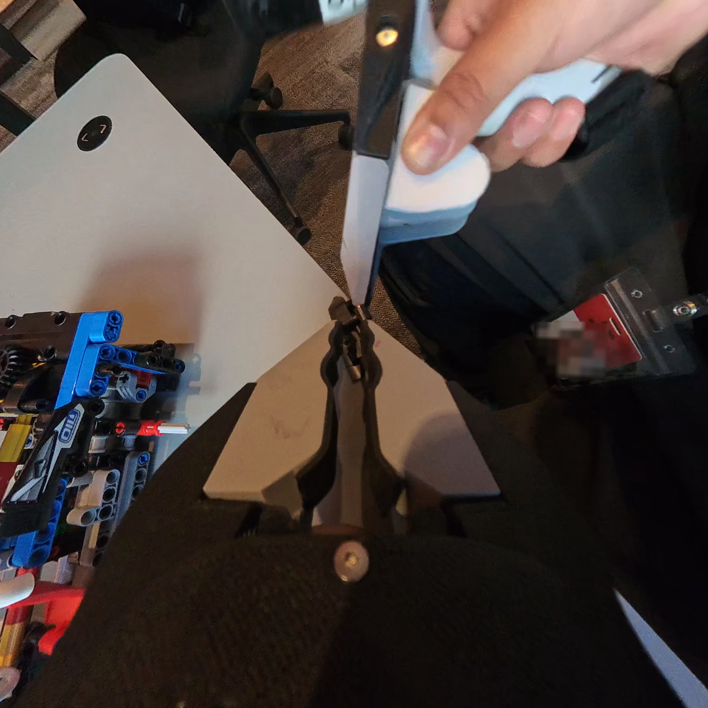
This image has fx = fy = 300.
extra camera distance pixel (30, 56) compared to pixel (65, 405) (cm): 17.3
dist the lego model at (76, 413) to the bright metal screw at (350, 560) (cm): 12.8
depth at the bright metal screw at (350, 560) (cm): 5.3
